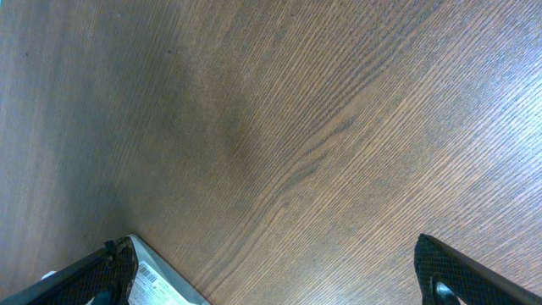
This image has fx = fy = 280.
Operator: What distance separates the surface at (518, 164) from the camera?
Robot: about 19.2 centimetres
Operator: For this image, determine the depth of the surface at (395, 206).
Robot: about 22.9 centimetres
Operator: From where this photo was taken, how far away is the surface at (165, 269)?
Robot: about 33.0 centimetres
Operator: Which lies at a shorter distance from the camera: the surface at (198, 118) or the surface at (447, 40)?
Robot: the surface at (447, 40)
Operator: Who's farther from the camera here, the surface at (411, 261) or the surface at (29, 156)?
Robot: the surface at (29, 156)
